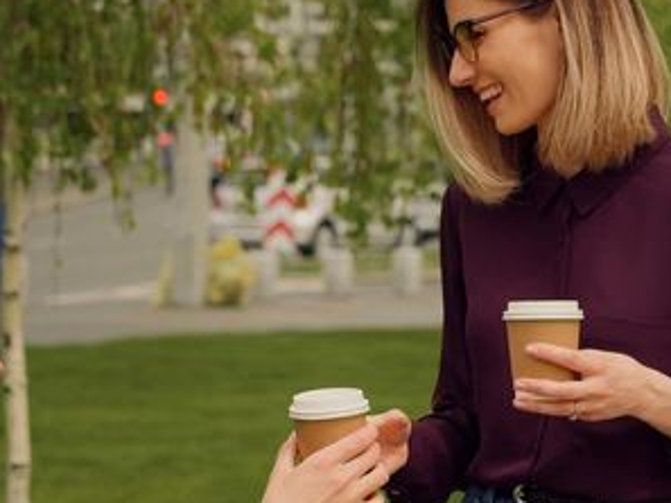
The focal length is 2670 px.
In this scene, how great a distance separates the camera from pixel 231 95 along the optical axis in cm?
931

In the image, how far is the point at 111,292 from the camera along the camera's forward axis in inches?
1299

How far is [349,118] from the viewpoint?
11362 mm

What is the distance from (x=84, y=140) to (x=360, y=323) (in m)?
18.0

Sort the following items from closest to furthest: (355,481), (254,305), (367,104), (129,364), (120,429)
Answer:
(355,481) → (367,104) → (120,429) → (129,364) → (254,305)

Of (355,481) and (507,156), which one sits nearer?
(355,481)

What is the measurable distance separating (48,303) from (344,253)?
422 cm

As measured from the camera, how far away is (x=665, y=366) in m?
3.38

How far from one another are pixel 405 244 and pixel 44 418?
23.3m

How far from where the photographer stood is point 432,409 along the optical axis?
3688 millimetres

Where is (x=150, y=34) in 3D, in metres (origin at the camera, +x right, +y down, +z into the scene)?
(-0.62, -0.73, 9.00)

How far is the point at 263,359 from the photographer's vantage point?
21489 millimetres

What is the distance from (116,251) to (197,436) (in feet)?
89.9

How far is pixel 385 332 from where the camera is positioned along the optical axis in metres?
24.9

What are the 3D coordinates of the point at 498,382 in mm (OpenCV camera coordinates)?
(211, 170, 3455)

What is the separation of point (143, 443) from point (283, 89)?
189 inches

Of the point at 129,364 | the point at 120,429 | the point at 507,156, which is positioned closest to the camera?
the point at 507,156

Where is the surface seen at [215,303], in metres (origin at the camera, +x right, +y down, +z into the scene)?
(-1.32, 0.58, 29.54)

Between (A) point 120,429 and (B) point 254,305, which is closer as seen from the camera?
(A) point 120,429

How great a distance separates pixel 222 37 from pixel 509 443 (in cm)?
594

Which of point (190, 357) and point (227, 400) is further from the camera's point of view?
point (190, 357)

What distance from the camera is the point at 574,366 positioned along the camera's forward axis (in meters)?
3.16

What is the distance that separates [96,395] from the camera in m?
18.3
